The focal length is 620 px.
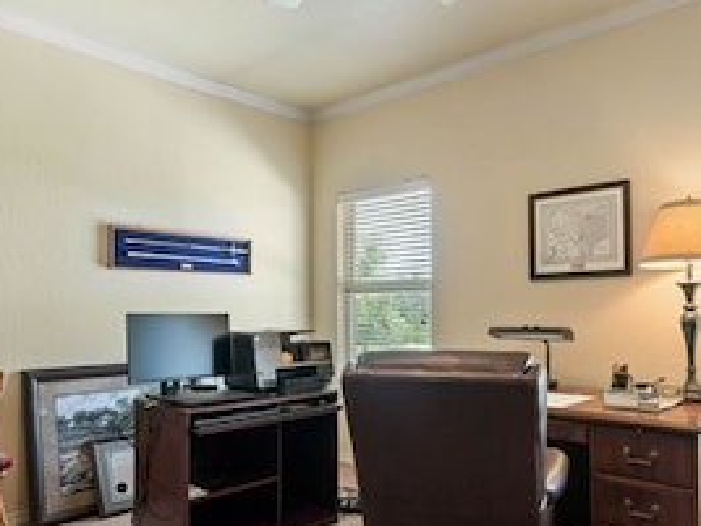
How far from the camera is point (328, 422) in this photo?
345 cm

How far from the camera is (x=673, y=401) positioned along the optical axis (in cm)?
256

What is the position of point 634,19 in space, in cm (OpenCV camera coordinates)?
(143, -121, 313)

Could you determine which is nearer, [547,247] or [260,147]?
[547,247]

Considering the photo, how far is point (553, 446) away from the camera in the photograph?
109 inches

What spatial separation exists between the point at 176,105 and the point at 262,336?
175cm

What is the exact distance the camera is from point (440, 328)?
392cm

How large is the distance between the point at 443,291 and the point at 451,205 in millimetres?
547

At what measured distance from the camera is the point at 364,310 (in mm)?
4474

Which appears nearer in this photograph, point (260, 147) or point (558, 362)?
point (558, 362)

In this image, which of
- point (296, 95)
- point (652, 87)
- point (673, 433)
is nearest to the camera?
point (673, 433)

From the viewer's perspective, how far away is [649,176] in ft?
9.93

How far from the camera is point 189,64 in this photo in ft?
13.1

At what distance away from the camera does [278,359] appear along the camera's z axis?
129 inches

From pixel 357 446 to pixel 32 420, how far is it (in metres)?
2.14

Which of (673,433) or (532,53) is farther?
(532,53)

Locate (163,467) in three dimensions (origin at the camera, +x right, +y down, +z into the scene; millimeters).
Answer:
(-833, 930, 2777)

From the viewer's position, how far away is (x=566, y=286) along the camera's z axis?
3.33 metres

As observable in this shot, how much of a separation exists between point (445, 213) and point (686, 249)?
1665 mm

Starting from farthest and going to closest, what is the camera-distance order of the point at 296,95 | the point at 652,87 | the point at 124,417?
the point at 296,95 → the point at 124,417 → the point at 652,87

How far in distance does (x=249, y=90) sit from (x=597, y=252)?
258 centimetres

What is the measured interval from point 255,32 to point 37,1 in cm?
106

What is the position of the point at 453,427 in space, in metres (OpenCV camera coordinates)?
(0.32, 0.51, 1.84)
